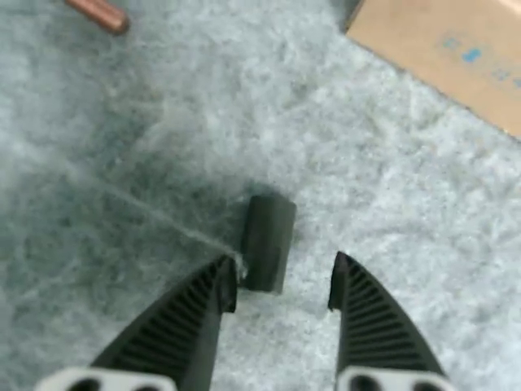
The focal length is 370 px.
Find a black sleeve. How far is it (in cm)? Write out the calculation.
Pixel: (269, 241)
Edges: (257, 291), (274, 192)
Span in pixels = √((274 - 257)² + (291 - 192)²) = 100 px
Physical span ≈ 3.5 cm
Distance from the camera = focal length · physical span / span in pixels = 370 · 3.5 / 100 = 12.9 cm
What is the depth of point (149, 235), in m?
0.134
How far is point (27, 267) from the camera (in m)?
0.125
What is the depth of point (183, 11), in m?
0.152
